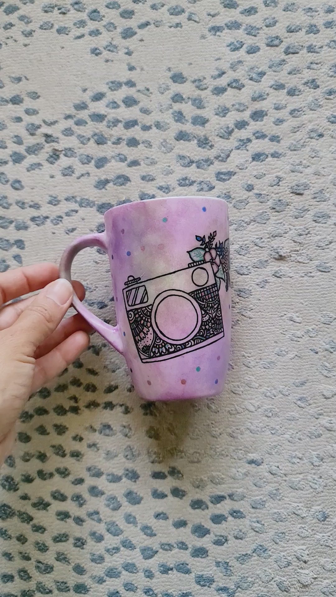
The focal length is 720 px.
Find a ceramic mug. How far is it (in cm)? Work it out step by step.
Location: (166, 293)
Edge pixels: (155, 199), (180, 397)
Size in the image = √((180 − 155)² + (397 − 199)²) = 200 px
True size ≈ 12.1 cm
Depth = focal length × true size / size in the image = 720 × 12.1 / 200 = 43.6 cm
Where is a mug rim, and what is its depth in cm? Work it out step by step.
Location: (166, 199)
Edge pixels: (105, 212), (223, 199)
Size in the image = √((223 − 105)² + (212 − 199)²) = 119 px
True size ≈ 7.1 cm
Depth = focal length × true size / size in the image = 720 × 7.1 / 119 = 43.0 cm
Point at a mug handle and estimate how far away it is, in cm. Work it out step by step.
Location: (76, 303)
Edge pixels: (75, 239), (118, 351)
Size in the image = √((118 − 75)² + (351 − 239)²) = 120 px
True size ≈ 7.8 cm
Depth = focal length × true size / size in the image = 720 × 7.8 / 120 = 46.8 cm
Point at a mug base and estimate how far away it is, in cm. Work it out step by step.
Location: (182, 397)
Edge pixels: (141, 399), (221, 392)
Size in the image = √((221 − 141)² + (399 − 392)²) = 80 px
True size ≈ 5.0 cm
Depth = focal length × true size / size in the image = 720 × 5.0 / 80 = 45.0 cm
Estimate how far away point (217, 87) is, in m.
0.499
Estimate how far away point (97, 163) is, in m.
0.503
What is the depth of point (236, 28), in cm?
49.9
